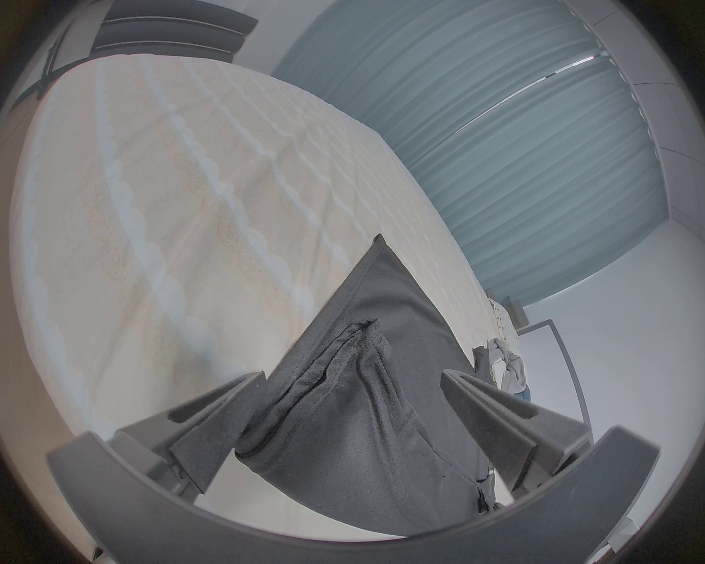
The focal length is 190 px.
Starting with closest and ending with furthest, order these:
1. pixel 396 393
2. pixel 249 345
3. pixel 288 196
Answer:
pixel 249 345 → pixel 396 393 → pixel 288 196

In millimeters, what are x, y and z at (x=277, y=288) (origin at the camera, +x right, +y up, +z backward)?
(-54, -5, -136)

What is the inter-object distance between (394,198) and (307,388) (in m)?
0.489

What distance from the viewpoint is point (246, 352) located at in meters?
0.102

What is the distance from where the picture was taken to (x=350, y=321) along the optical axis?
6.63 inches

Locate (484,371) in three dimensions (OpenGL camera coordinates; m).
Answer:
(0.357, -0.239, -0.417)

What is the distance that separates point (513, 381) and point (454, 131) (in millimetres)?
1548

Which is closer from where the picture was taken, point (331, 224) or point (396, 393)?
point (396, 393)

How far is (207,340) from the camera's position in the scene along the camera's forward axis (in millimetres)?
88

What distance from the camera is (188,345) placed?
3.14 inches

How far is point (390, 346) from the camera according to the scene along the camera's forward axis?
0.192 metres

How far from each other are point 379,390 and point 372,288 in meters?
0.108

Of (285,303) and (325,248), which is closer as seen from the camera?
(285,303)

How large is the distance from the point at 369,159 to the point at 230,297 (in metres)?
0.554

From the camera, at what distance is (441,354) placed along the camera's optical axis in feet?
0.912

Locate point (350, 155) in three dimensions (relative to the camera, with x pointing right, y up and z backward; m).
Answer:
(-0.002, 0.293, -0.393)

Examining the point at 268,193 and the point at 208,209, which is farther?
the point at 268,193

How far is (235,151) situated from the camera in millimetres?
152

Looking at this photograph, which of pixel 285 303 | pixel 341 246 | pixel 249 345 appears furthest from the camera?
pixel 341 246

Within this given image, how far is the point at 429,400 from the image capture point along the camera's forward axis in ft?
0.669

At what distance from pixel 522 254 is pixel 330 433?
192.1 centimetres

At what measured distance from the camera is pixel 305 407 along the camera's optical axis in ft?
0.348

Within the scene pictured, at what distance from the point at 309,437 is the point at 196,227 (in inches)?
6.11
